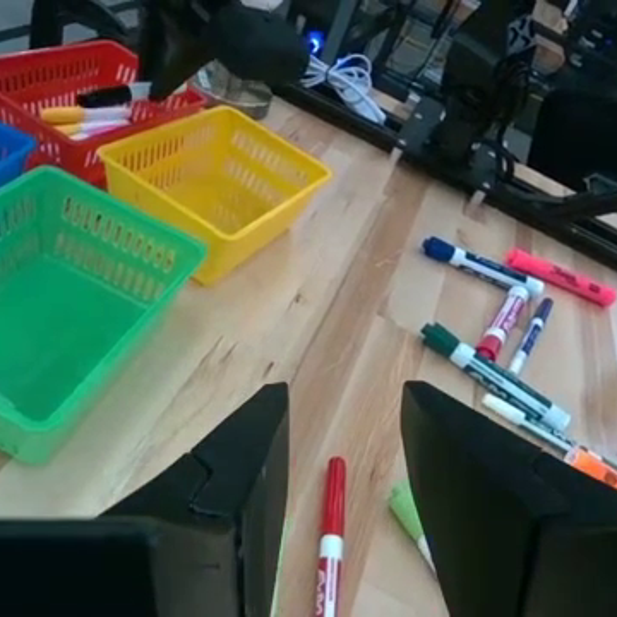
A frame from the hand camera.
gripper approach offset of the red marker at (331, 532)	5.0 inches
the red marker at (331, 532) vertical alignment error from the tool axis, hand camera	down by 5.6 inches
